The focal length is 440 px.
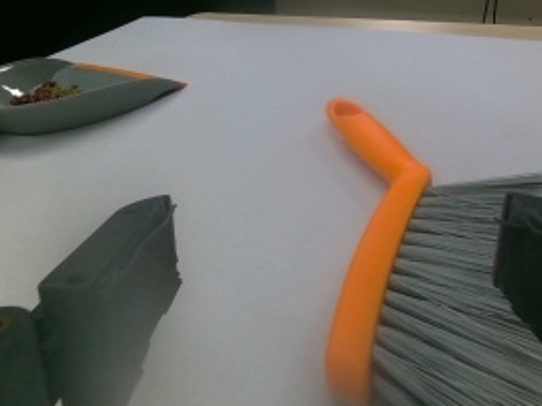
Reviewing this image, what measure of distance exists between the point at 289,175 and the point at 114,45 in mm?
411

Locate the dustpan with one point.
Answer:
[59,92]

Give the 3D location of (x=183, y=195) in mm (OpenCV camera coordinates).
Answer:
(-50, -4, 258)

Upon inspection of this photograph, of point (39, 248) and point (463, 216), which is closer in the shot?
point (463, 216)

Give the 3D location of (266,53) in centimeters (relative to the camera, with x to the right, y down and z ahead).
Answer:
(-0.4, -14.9, 43.6)

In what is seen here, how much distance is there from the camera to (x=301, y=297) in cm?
18.2

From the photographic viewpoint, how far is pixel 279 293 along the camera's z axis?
0.186m

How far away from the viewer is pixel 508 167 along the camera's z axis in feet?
0.738

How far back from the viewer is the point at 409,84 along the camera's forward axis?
32.4 centimetres

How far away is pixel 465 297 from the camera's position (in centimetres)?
15.4

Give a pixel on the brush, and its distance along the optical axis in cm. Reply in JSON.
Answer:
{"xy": [374, 285], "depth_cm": 16.0}

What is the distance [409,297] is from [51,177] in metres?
0.252

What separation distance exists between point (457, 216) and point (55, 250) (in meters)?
0.201

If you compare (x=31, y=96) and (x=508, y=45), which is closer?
(x=508, y=45)

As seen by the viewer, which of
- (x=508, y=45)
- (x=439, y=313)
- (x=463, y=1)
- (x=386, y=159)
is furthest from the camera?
(x=463, y=1)

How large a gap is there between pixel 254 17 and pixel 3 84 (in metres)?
0.338

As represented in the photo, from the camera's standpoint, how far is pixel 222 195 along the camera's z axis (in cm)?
25.1

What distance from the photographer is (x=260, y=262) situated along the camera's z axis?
0.662ft

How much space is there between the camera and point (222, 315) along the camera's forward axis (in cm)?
18.2
